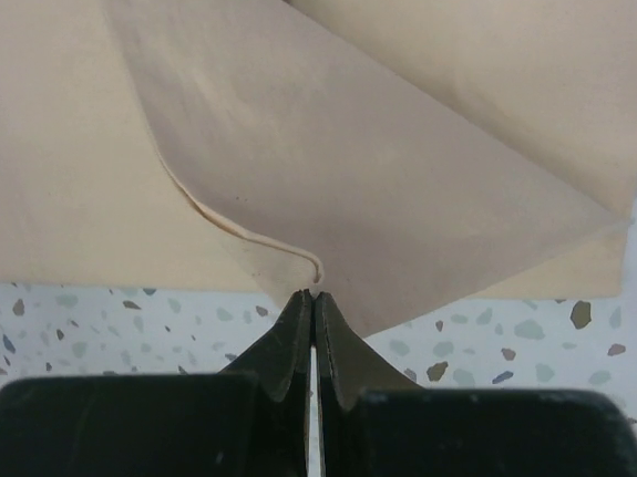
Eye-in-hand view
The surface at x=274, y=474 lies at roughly 2.2 inches from the camera.
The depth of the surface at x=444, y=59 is 10.1 inches.
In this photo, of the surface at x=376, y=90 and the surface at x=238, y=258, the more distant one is the surface at x=238, y=258.
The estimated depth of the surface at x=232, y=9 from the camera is 10.0 inches.
